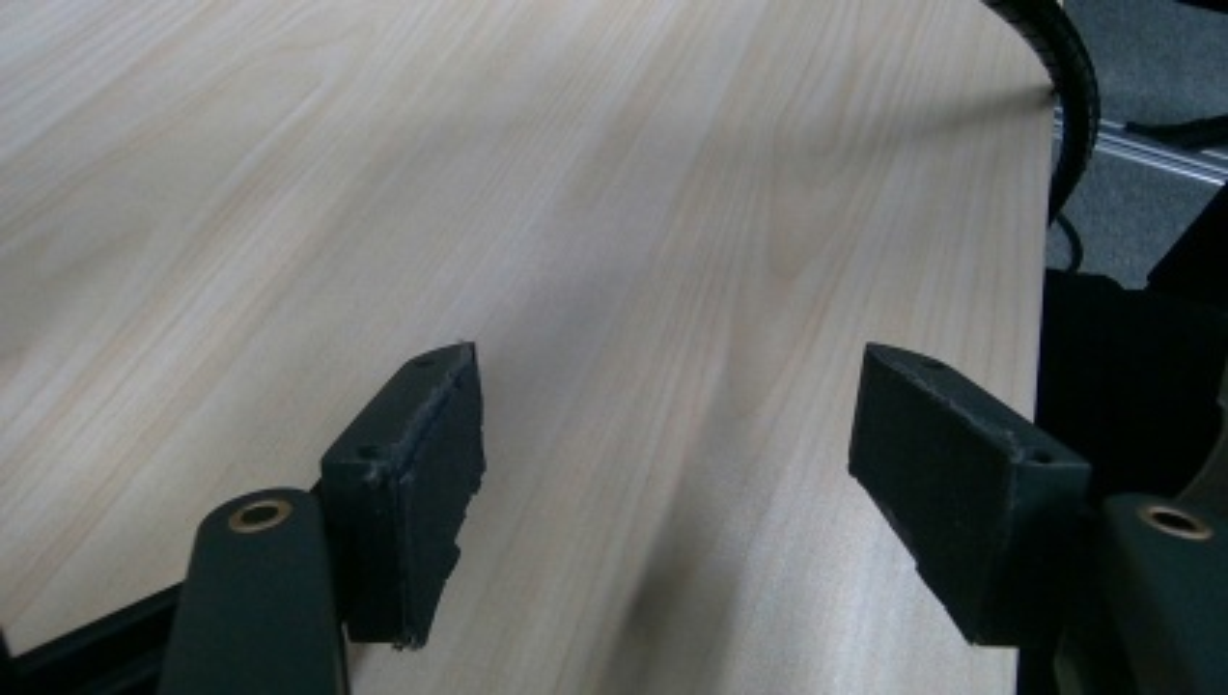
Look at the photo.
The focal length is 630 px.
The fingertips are 3.9 cm off the table.
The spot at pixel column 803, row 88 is 0.0 cm above the table.
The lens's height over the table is 14.2 cm.
